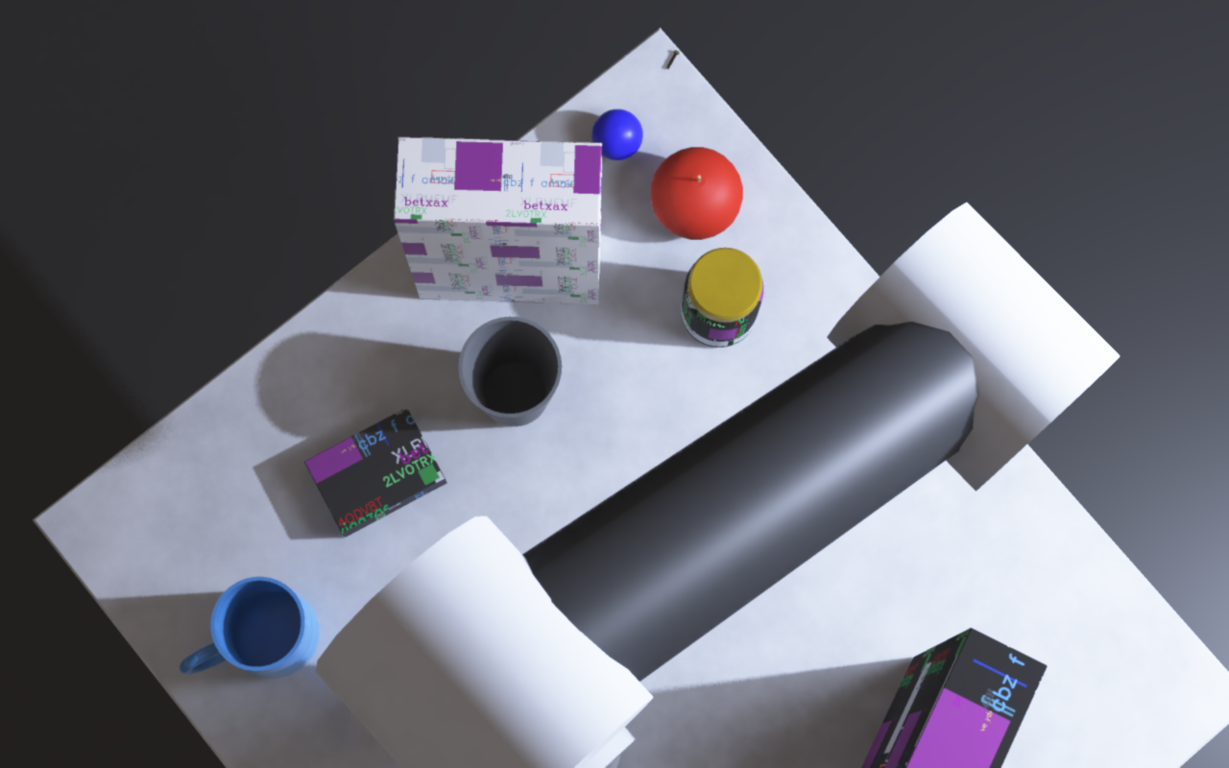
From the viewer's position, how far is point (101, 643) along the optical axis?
2415mm

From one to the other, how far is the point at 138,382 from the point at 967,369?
5.247ft

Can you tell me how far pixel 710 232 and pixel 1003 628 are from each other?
0.40 metres

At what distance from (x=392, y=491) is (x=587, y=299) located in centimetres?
22.4

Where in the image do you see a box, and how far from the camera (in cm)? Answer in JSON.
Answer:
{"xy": [500, 219], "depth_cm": 150.1}

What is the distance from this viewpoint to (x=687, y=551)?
0.97m

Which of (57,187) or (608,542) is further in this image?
(57,187)

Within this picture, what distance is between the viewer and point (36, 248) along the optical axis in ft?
8.24

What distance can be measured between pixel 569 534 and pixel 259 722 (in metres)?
0.76

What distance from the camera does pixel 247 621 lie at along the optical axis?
5.481 ft

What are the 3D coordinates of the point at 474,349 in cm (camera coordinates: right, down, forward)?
(-11.0, -2.7, 164.1)

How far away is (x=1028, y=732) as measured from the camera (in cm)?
166.3

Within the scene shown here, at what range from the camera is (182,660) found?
160.4 cm

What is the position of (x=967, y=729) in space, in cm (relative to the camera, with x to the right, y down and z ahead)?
(23.7, 23.2, 140.3)

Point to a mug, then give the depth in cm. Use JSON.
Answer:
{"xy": [258, 631], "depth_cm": 166.9}

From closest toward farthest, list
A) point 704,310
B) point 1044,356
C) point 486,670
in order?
point 486,670 < point 1044,356 < point 704,310

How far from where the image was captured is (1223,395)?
2.49 meters

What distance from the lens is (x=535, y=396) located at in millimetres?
1710

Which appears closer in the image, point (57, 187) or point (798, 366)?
point (798, 366)
